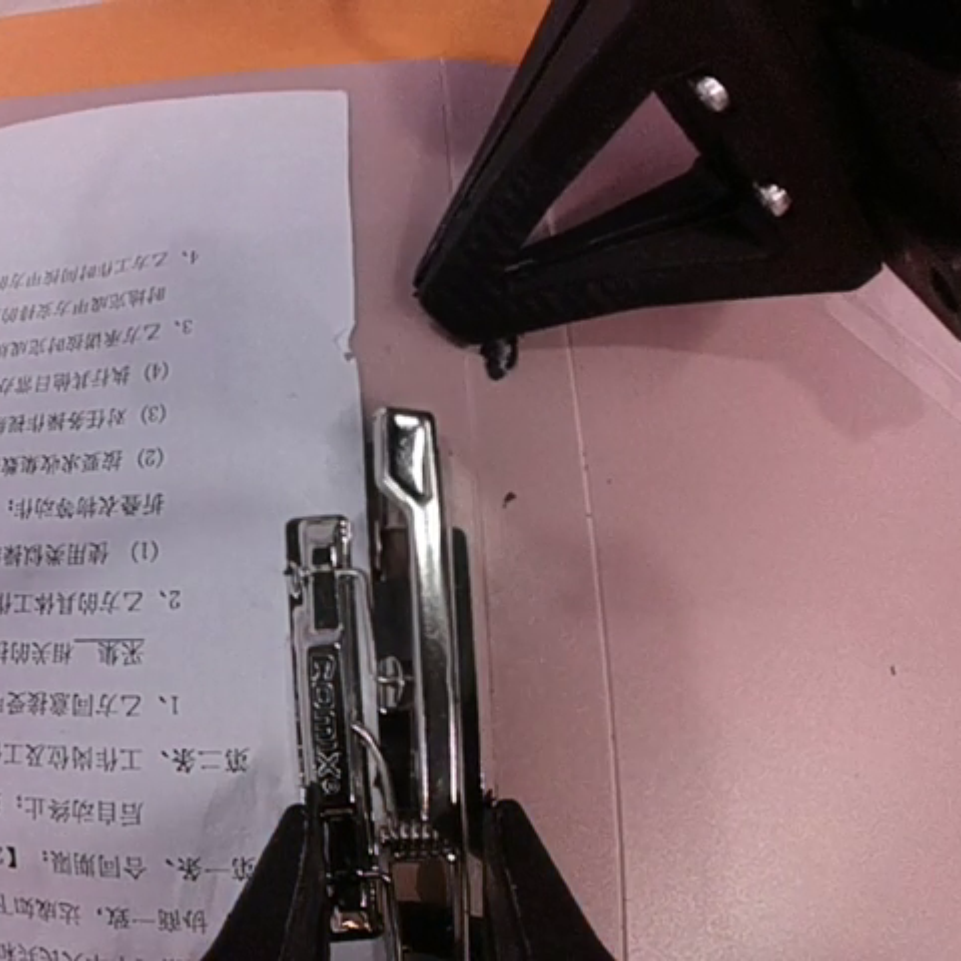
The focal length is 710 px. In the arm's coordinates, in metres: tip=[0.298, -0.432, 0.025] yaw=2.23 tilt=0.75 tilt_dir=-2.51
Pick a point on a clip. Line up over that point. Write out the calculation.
Clip: pixel (403, 841)
Spot straight below the gripper: (400, 832)
Gap right in the image ≈ 0.000 m
Gap up in the image ≈ 0.000 m
Image right, in the arm's axes = (cos(yaw), sin(yaw)) = (cos(2.23), sin(2.23)) = (-0.612, 0.790)
Image up, in the arm's axes = (-sin(yaw), cos(yaw)) = (-0.790, -0.612)
Move = gap right × image right + gap up × image up = 0.000 × (-0.612, 0.790) + 0.000 × (-0.790, -0.612) = (0.000, 0.000) m
Target = tip + move = (0.298, -0.432) + (0.000, 0.000) = (0.298, -0.432) m
Length of the move = √(0.000² + 0.000²) = 0.000 m
Lined up before the move (within 0.02 m)? 0.000 < 0.02, so yes
